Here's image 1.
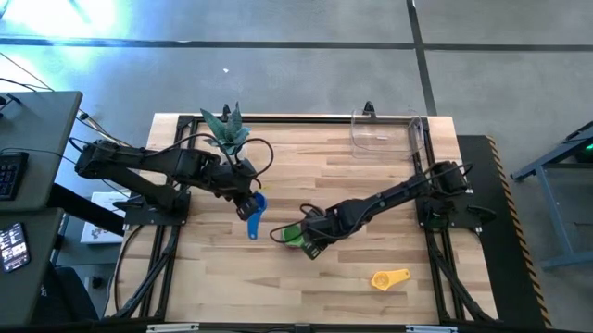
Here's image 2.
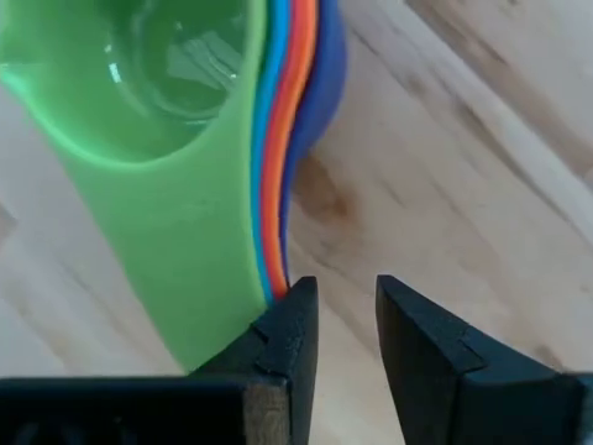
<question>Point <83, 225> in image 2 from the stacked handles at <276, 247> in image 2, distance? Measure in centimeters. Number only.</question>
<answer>13</answer>
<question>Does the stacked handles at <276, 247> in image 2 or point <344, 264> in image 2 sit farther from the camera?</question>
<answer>point <344, 264> in image 2</answer>
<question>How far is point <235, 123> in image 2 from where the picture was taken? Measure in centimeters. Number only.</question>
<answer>8</answer>
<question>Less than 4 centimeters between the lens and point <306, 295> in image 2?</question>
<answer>nope</answer>
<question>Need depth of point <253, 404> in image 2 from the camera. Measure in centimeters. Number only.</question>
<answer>3</answer>
